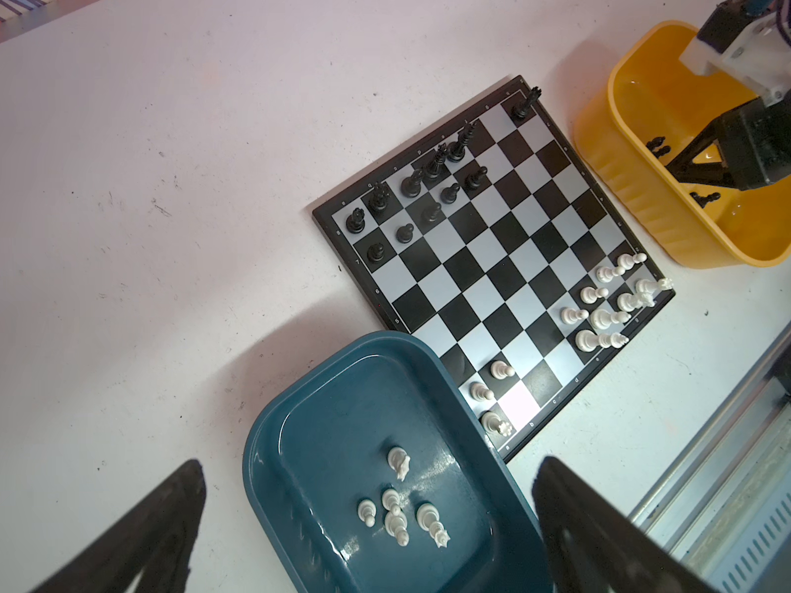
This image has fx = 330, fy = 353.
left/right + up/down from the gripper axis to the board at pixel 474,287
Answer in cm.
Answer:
11 cm right, 6 cm down
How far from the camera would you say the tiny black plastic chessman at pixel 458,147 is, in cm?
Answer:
approximately 33 cm
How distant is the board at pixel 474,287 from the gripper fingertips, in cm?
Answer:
approximately 26 cm
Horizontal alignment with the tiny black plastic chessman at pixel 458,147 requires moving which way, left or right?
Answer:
right
